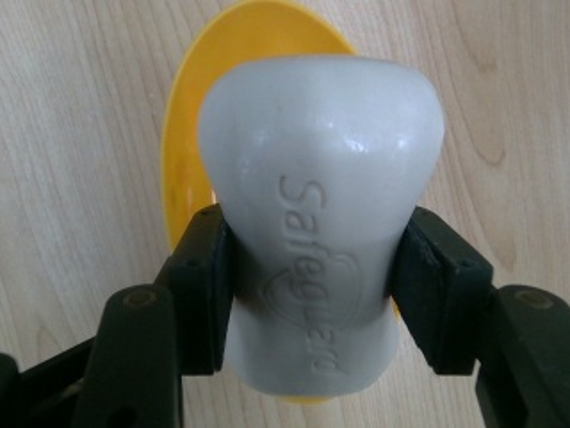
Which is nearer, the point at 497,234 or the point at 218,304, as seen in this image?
the point at 218,304

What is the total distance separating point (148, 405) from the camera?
1.89 inches

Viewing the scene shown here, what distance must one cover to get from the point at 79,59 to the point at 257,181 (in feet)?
0.431

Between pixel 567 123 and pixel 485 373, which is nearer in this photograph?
pixel 485 373

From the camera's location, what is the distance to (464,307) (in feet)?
0.236

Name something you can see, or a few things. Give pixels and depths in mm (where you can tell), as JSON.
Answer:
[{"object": "yellow bowl", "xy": [189, 134]}, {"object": "white soap bar", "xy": [317, 222], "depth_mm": 78}]

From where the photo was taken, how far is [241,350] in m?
0.098

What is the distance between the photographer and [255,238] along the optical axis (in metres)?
0.083

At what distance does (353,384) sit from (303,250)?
0.039 m

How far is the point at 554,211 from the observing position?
18.2 centimetres

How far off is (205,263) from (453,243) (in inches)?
1.95

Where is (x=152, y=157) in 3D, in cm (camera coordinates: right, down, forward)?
(-5.8, -2.5, 16.9)

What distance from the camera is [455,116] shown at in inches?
6.82

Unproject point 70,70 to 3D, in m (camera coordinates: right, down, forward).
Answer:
(-0.091, -0.061, 0.162)

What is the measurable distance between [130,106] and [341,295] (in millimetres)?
129

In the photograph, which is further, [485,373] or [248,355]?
[248,355]

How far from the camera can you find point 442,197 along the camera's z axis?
0.586 ft

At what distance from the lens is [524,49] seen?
170 millimetres
